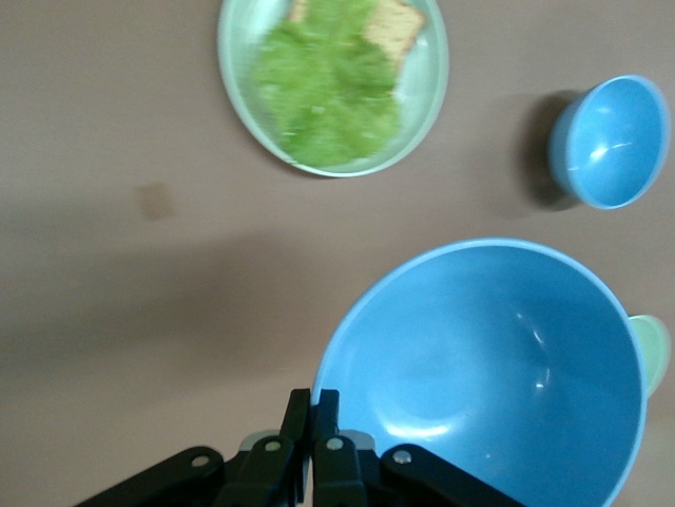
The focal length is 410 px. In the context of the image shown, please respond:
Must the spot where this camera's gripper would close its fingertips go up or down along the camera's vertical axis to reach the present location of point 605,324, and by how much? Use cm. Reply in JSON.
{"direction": "up", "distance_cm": 3.7}

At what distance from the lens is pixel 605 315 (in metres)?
0.155

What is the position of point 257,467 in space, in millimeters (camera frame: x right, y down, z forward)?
(-22, 54, 105)

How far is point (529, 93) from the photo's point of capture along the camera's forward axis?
44.1cm

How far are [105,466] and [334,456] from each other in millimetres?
376

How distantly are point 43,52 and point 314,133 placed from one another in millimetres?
209

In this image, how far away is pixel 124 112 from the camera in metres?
0.326

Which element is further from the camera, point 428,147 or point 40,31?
point 428,147

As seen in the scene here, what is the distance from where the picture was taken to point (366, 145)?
35.9cm

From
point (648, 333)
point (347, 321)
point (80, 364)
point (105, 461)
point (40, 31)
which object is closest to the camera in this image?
point (347, 321)

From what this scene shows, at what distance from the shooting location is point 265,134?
339mm

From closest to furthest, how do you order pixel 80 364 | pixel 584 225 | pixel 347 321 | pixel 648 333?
pixel 347 321, pixel 80 364, pixel 584 225, pixel 648 333

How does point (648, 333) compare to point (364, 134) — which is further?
point (648, 333)

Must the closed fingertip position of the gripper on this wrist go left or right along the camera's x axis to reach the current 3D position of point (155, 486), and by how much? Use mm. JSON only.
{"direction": "left", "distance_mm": 35}

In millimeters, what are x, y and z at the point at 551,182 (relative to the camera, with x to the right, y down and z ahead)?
(245, -88, 474)

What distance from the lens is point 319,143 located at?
34.3cm

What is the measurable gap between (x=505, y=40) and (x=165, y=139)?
350mm

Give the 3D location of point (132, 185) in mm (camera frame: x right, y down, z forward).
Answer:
(-173, -60, 338)

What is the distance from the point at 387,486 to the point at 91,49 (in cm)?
36.2

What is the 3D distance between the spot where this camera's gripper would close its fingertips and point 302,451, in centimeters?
3.4

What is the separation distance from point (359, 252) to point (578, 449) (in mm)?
277

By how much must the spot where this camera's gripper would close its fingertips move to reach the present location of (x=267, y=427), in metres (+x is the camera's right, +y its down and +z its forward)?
(-0.066, 0.114, 0.261)

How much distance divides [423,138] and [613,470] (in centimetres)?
33.0

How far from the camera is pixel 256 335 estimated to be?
15.75 inches

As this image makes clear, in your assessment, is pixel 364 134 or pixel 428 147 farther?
pixel 428 147

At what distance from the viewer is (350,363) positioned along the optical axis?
0.172m

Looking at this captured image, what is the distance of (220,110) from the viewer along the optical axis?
1.140 feet
